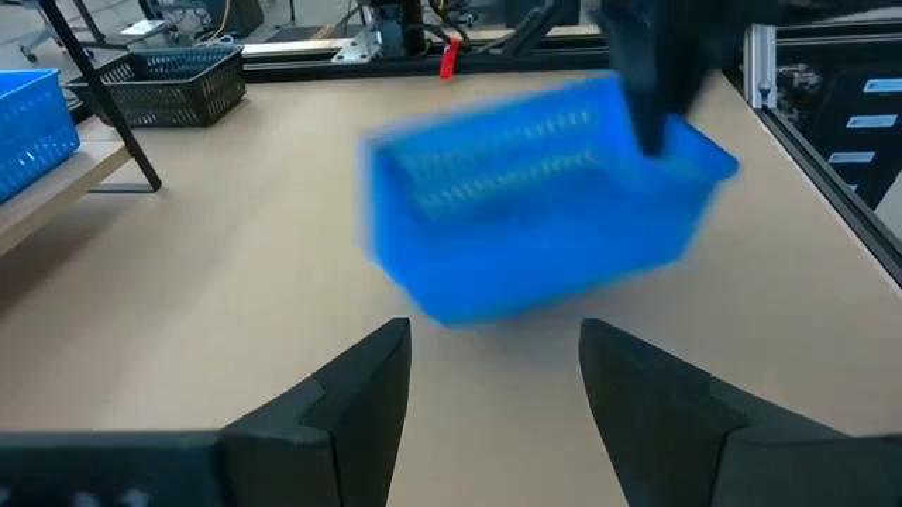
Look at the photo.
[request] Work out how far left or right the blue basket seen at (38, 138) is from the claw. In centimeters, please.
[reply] 33.5 cm to the left, more or less.
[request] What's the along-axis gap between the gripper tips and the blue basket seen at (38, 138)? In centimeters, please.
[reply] Looks like 26.4 cm.
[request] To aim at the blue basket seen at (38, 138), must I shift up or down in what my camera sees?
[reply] Up, in the camera frame.
